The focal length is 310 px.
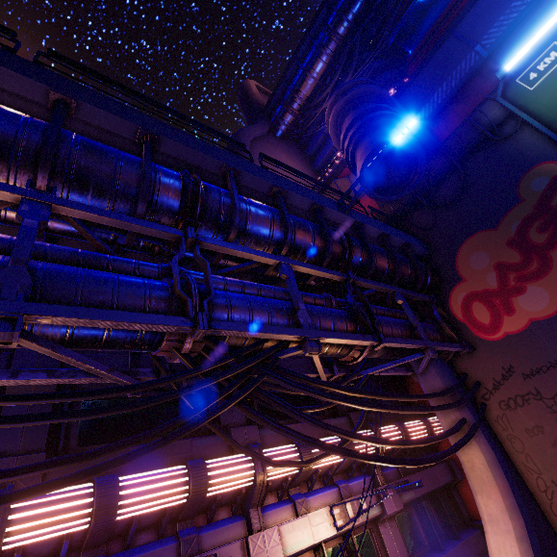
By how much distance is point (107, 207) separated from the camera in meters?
5.98

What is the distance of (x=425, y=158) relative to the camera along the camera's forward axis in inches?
459

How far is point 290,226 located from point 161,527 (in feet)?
24.9

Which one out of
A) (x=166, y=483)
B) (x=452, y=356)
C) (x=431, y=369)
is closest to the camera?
(x=166, y=483)

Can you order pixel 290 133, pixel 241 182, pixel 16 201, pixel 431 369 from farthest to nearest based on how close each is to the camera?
1. pixel 290 133
2. pixel 431 369
3. pixel 241 182
4. pixel 16 201

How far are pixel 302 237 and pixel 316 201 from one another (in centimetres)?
165

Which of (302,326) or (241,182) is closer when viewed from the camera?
(302,326)

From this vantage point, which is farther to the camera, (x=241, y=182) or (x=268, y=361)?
(x=241, y=182)

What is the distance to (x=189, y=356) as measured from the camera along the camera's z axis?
5.68 m

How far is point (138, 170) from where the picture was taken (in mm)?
6216

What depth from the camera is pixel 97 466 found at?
381cm

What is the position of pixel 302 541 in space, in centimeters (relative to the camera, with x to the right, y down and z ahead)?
(63, 684, 787)

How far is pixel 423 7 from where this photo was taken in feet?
97.5

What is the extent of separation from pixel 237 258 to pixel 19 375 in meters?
4.76

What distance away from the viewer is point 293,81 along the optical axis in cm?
3477

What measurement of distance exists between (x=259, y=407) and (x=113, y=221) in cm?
761

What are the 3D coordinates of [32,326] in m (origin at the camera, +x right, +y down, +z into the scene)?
(-3.47, 0.68, 4.44)

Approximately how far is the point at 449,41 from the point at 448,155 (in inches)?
322

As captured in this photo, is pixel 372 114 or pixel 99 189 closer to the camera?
pixel 99 189

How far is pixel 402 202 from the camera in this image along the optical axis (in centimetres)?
1473

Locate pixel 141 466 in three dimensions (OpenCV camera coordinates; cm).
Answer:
(-312, 430, 708)

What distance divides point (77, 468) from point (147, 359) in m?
2.85

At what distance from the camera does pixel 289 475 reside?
8492 mm
